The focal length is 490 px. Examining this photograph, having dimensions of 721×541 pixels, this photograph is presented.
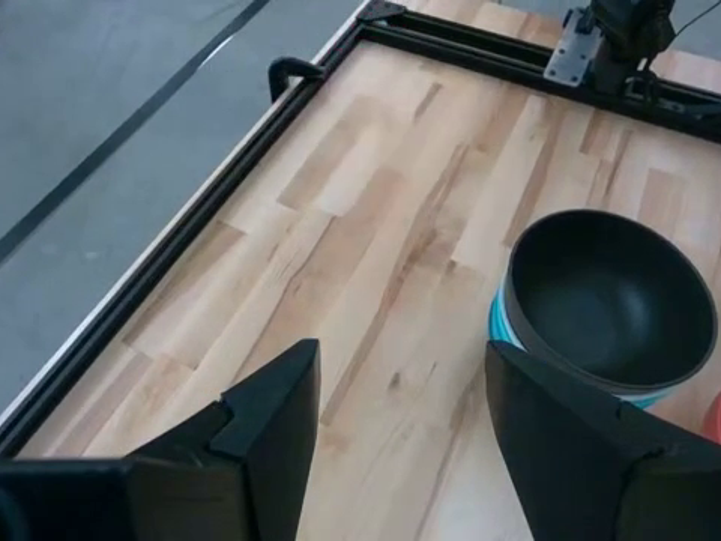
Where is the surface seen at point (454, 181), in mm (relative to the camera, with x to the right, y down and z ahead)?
(116, -110, 603)

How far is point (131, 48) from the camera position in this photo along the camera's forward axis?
2.22 metres

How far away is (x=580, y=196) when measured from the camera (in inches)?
23.11

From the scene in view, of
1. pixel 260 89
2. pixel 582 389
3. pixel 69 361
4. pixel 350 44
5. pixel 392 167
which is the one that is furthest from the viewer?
pixel 260 89

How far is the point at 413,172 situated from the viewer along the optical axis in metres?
0.61

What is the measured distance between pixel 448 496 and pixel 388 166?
0.39 m

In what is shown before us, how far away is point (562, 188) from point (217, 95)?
70.21 inches

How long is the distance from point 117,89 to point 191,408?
2.05 m

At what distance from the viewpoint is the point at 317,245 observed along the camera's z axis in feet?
1.81

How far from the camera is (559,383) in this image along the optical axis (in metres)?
0.08

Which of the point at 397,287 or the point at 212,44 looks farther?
the point at 212,44

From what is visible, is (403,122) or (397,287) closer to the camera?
(397,287)

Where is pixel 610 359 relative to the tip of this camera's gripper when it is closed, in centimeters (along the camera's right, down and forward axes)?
(18.9, 5.1, 27.4)

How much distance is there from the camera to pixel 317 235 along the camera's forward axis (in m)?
0.56

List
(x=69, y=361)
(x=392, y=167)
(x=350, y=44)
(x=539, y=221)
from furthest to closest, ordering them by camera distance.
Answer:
(x=350, y=44)
(x=392, y=167)
(x=69, y=361)
(x=539, y=221)

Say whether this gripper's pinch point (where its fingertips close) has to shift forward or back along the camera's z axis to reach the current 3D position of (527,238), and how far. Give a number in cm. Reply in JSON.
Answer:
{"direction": "forward", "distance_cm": 26.7}

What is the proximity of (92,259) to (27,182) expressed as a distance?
49.0cm

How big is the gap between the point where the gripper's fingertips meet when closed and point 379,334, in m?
0.39

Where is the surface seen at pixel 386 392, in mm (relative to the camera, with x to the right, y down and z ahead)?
(25, 116, 462)

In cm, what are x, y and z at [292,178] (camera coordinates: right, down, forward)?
(-8.5, -11.5, 60.7)

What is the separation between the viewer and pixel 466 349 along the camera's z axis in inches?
19.07

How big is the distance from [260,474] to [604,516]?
4.6 cm

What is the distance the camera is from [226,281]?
0.53m

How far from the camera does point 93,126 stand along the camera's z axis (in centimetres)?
194.9

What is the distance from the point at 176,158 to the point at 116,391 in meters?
1.55

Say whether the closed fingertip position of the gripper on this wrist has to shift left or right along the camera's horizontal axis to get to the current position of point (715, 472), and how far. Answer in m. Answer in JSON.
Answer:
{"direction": "right", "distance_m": 0.024}

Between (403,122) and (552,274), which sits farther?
(403,122)
